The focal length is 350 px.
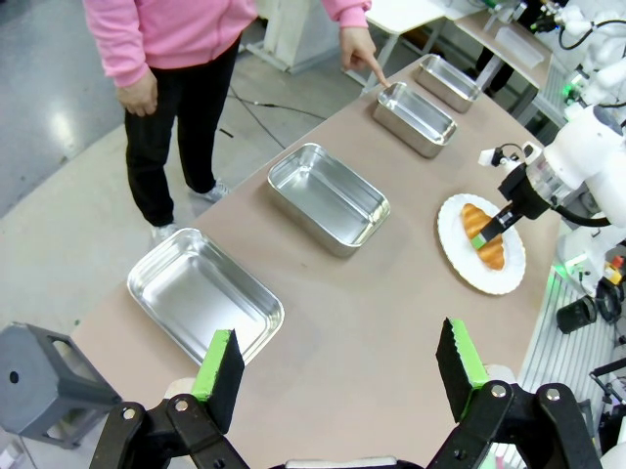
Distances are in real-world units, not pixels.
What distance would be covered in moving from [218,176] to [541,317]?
146.6 cm

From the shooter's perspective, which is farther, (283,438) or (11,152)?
(11,152)

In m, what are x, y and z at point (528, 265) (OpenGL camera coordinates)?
(0.471, -0.056, -0.675)

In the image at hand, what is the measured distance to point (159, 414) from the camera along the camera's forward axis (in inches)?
3.91

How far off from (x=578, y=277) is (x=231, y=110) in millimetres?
1828

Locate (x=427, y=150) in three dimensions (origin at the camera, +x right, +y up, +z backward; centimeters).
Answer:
(24.4, 18.8, -71.1)

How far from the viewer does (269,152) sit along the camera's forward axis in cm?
180.4

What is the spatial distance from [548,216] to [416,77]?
519mm

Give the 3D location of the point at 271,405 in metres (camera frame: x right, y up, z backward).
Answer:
(-0.054, -0.218, -0.428)

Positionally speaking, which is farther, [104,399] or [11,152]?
[11,152]

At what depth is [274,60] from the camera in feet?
7.108

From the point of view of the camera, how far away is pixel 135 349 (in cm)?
41.1

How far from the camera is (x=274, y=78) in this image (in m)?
2.108

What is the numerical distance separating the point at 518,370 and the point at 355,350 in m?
0.333

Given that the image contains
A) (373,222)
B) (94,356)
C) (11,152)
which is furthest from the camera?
(11,152)

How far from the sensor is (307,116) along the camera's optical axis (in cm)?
200.4

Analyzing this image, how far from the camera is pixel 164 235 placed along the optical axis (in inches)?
55.42

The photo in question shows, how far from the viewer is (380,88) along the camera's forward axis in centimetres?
82.6

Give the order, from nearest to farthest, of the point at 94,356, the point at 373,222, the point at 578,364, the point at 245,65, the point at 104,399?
the point at 94,356, the point at 373,222, the point at 578,364, the point at 104,399, the point at 245,65

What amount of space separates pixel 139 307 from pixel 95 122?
1.656 m

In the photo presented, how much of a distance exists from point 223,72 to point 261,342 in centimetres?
83.3

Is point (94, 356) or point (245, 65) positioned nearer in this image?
point (94, 356)

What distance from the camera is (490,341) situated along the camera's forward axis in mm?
561
